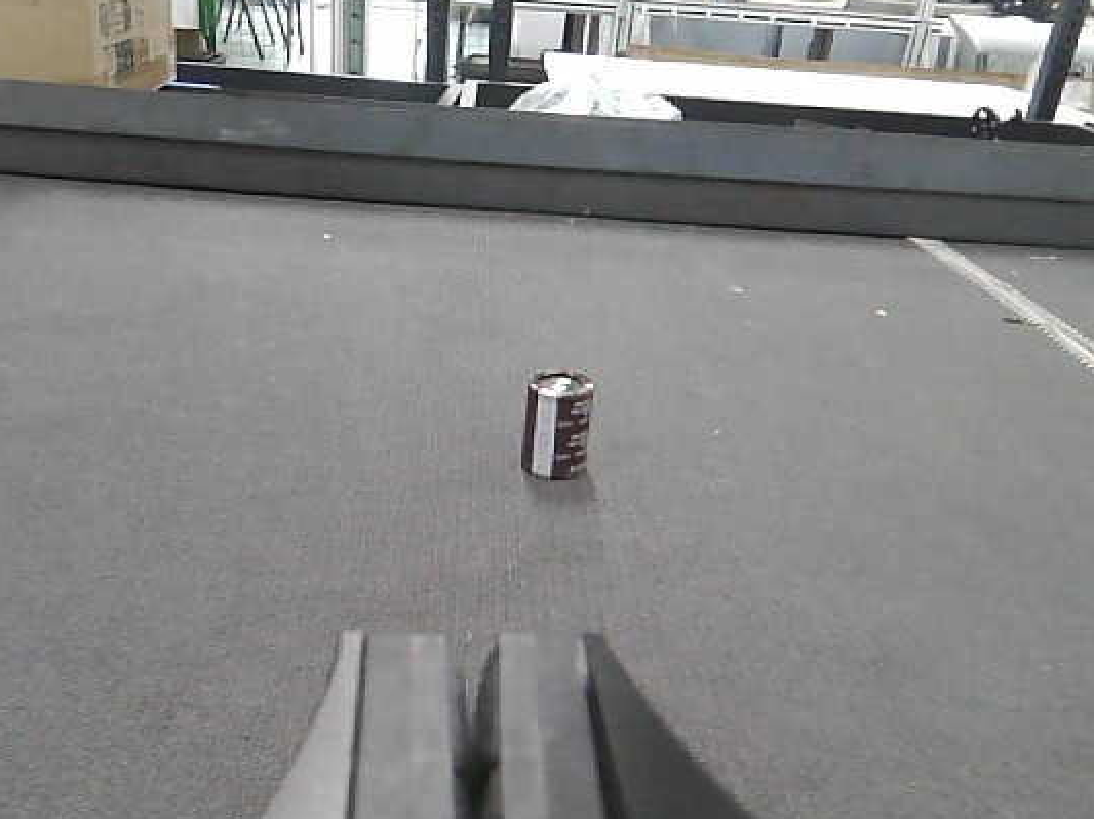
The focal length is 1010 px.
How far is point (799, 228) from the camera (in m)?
0.872
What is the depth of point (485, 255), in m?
0.759
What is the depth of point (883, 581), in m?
0.404
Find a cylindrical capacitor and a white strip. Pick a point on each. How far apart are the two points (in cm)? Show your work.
Cylindrical capacitor: pixel (559, 423), depth ≈ 44.8 cm
White strip: pixel (1029, 313), depth ≈ 70.6 cm
Gap across the image ≈ 35.5 cm
Depth gap = 70.6 - 44.8 = 25.8 cm
Distance = √(gap across the image² + depth gap²) = √(35.5² + 25.8²) = 43.9 cm
